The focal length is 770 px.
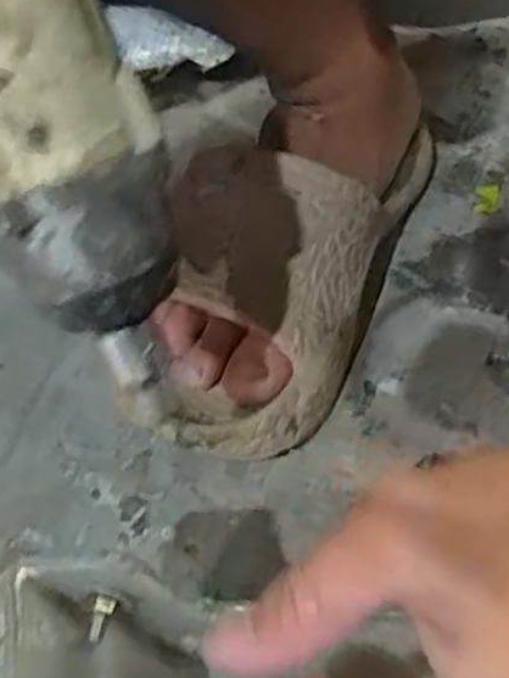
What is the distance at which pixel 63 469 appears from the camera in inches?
15.12

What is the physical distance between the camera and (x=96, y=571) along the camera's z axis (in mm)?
232

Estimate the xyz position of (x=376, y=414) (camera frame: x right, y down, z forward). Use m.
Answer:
(0.062, 0.039, 0.385)

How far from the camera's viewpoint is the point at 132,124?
237 millimetres

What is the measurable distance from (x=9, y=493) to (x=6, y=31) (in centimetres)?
23.4

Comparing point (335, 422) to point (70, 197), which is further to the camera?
point (335, 422)

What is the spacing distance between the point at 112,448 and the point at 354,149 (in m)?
0.20

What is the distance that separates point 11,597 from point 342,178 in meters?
0.25

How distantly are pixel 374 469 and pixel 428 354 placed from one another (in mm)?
78

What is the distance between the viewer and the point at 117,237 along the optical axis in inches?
9.30

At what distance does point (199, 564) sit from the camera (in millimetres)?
341

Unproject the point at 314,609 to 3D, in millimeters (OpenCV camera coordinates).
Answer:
(15, 67, 187)

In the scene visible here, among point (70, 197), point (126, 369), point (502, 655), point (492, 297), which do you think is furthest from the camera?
point (492, 297)

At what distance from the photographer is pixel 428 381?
1.296ft

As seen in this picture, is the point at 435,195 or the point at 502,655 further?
the point at 435,195

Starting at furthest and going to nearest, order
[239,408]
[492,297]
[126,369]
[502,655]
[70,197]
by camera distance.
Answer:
[492,297] > [239,408] > [126,369] > [70,197] > [502,655]

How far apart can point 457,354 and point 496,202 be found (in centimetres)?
12.5

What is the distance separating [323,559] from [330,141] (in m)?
0.27

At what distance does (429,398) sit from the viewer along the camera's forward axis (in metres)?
0.39

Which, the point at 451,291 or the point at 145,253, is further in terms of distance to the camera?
the point at 451,291

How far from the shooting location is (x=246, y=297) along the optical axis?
380 mm

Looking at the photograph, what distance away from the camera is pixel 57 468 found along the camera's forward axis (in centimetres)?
38.5

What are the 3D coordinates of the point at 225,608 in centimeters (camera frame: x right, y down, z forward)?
(-0.9, 9.2, 25.7)
